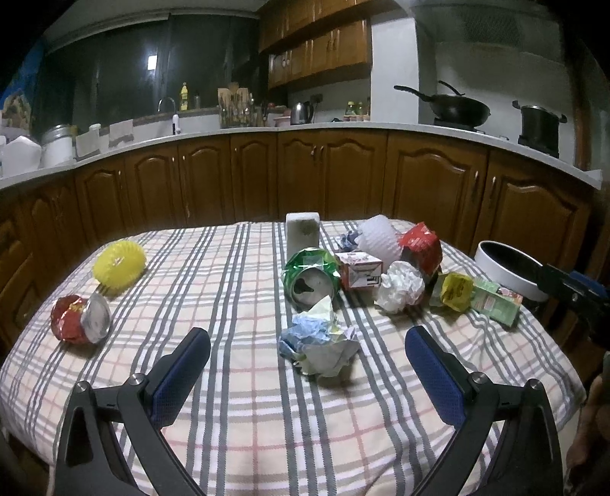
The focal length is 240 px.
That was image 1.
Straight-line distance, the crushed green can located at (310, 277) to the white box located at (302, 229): 3 in.
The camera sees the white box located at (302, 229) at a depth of 14 in.
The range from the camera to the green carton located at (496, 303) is 11 in.
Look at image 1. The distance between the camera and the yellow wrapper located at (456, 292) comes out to 11 in.
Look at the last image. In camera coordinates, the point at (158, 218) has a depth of 50 in.
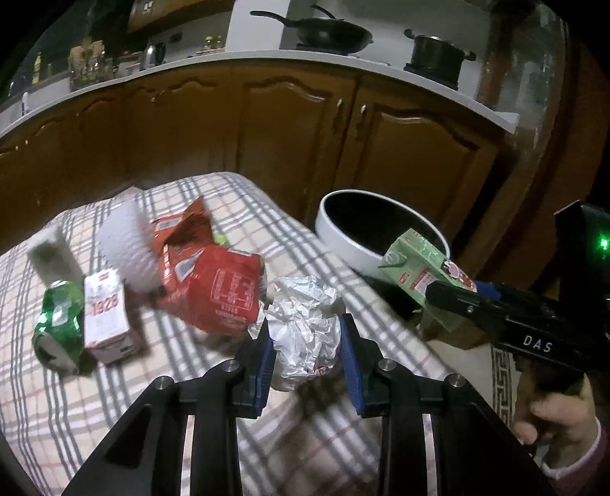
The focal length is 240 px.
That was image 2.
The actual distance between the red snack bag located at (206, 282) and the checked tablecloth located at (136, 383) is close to 5 in.
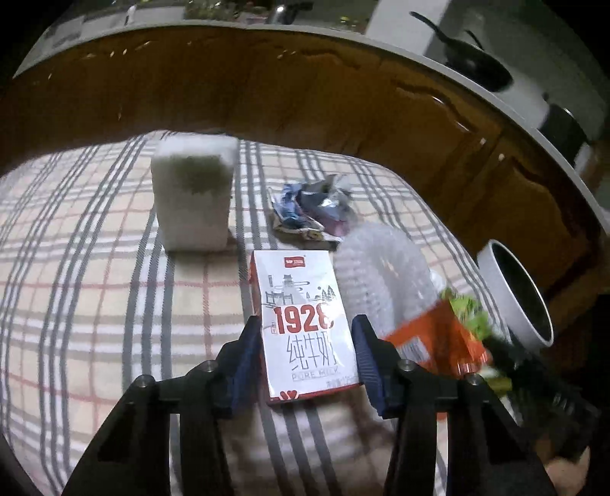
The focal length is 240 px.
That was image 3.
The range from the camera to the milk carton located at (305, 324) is 4 in.
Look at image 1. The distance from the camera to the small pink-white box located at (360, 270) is 12 in.
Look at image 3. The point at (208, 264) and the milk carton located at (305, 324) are 4 in apart.
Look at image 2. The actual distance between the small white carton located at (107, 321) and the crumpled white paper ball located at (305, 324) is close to 7 in.
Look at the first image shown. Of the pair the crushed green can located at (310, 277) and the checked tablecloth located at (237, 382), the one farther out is the crushed green can.
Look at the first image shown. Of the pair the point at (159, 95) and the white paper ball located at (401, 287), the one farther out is the point at (159, 95).
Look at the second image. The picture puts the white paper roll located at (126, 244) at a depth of 6 in.
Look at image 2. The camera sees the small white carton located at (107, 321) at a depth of 6 in.
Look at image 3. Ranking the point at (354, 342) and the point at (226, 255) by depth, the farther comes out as the point at (226, 255).
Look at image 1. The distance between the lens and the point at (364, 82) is 59 in.
